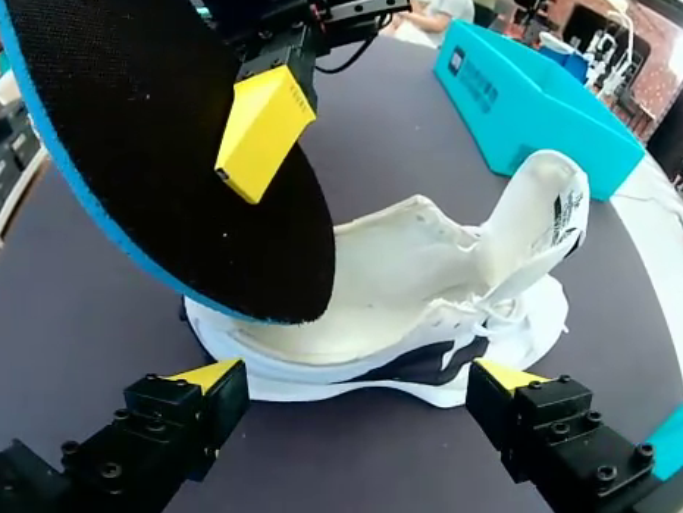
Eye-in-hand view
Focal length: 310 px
Q: camera to the surface at (122,303) distance pls
(a) 21.0 centimeters (b) 38.2 centimeters
A: (a) 21.0 centimeters
Q: between the surface at (594,294) and the surface at (570,231) which is further from camera
(a) the surface at (594,294) (b) the surface at (570,231)
A: (a) the surface at (594,294)
Q: depth of the surface at (566,209)
(a) 7.2 centimeters (b) 4.7 centimeters (c) 11.2 centimeters
A: (c) 11.2 centimeters
Q: The surface at (491,105) — depth?
(a) 17.8 centimeters (b) 25.9 centimeters (c) 37.6 centimeters
A: (c) 37.6 centimeters
